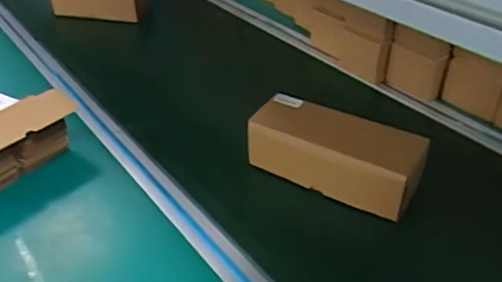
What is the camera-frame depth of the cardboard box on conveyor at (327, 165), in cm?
71.6
